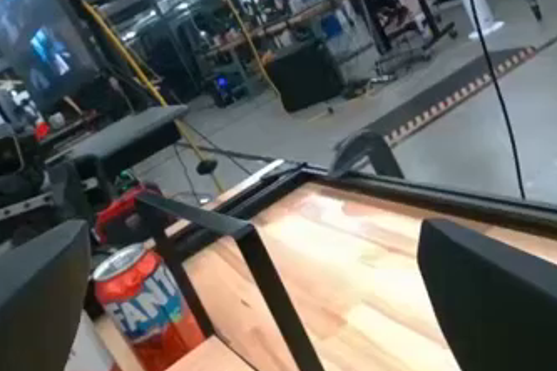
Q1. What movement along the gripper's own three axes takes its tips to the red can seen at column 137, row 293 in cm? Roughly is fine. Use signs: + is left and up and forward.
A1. 7, -22, 29

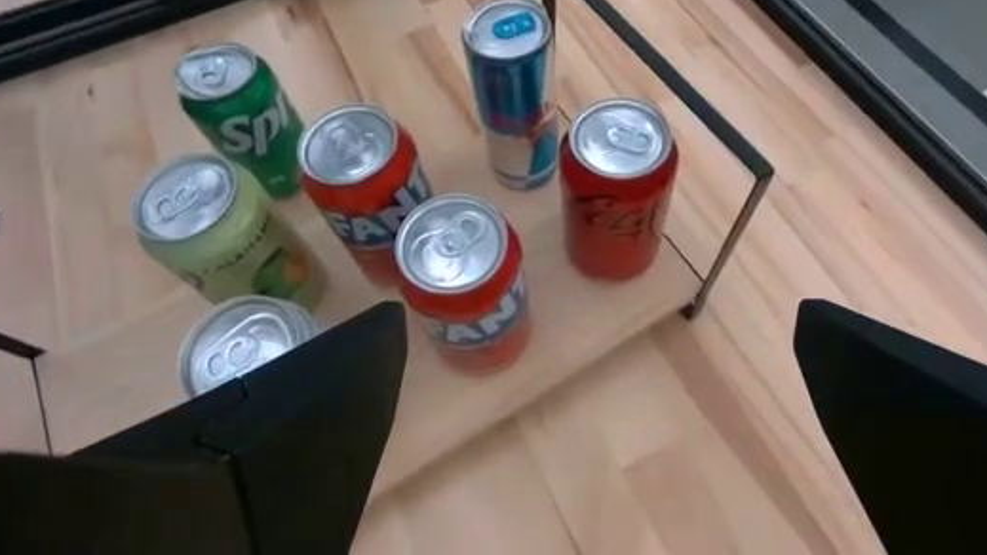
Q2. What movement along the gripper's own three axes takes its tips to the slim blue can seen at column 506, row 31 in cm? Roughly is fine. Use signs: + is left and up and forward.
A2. 4, 3, 28

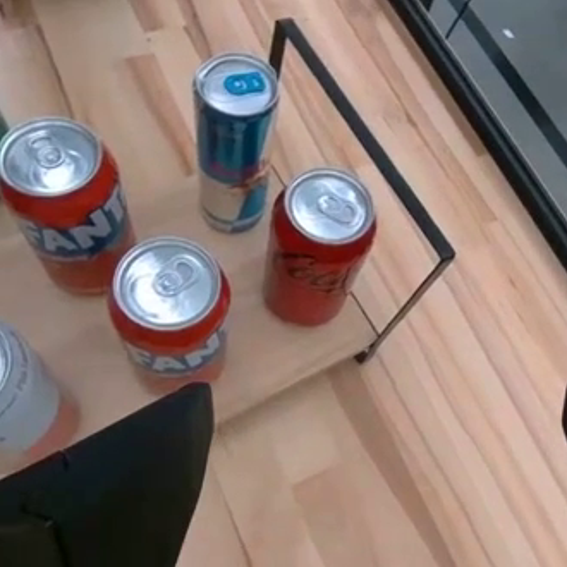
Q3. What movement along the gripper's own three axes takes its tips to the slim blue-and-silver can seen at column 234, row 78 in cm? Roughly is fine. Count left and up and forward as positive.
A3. 8, 7, 28

